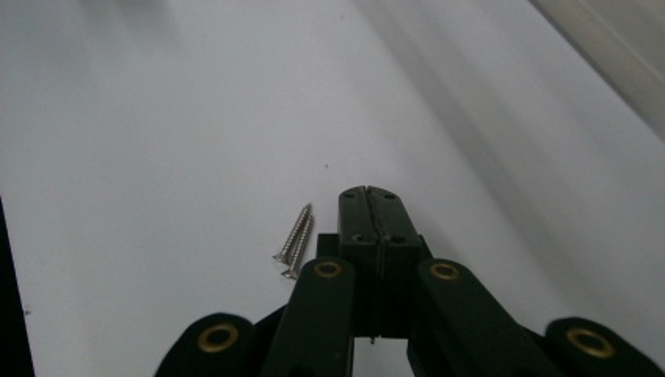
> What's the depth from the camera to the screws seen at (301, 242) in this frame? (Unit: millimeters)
129 mm
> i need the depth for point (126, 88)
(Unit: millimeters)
161 mm
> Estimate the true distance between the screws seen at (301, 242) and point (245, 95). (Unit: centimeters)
7.2 cm
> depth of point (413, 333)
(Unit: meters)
0.072 m
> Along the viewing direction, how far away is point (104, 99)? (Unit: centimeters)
16.1 cm
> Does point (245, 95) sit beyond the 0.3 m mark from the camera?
no
